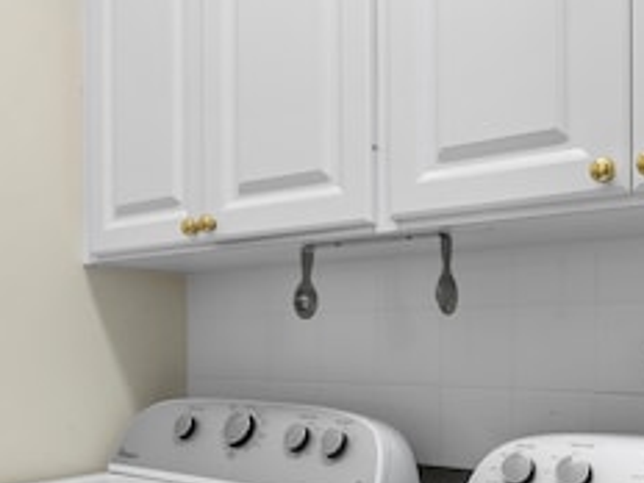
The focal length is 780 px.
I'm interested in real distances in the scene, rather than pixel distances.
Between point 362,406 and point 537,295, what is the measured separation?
45 centimetres

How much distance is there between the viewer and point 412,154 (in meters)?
1.22

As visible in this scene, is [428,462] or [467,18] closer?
[467,18]

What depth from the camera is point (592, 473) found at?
1100 mm

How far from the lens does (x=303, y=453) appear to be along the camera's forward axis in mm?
1437

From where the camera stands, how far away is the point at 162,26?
1613 mm

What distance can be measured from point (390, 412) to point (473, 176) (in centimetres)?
62

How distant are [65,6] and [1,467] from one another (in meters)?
0.98

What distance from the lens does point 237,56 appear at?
1473 mm

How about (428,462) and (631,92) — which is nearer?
(631,92)

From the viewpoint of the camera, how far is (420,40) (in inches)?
48.6

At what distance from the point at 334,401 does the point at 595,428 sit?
1.88 feet

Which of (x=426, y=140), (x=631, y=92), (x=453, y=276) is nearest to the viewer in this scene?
(x=631, y=92)

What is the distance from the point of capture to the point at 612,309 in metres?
1.33

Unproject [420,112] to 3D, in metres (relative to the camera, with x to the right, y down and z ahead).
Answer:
(0.15, -0.19, 1.22)

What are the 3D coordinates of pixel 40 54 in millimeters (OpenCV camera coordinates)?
(-579, -375, 1743)

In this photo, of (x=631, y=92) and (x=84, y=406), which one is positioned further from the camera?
(x=84, y=406)

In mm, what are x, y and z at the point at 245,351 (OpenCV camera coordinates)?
(-177, 265, 1838)

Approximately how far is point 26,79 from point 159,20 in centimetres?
32

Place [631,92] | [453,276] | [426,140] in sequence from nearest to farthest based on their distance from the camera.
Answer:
[631,92], [426,140], [453,276]

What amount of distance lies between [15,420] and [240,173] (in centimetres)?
71

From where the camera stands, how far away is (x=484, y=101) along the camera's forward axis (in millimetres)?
1151

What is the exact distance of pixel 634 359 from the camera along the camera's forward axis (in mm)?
1292
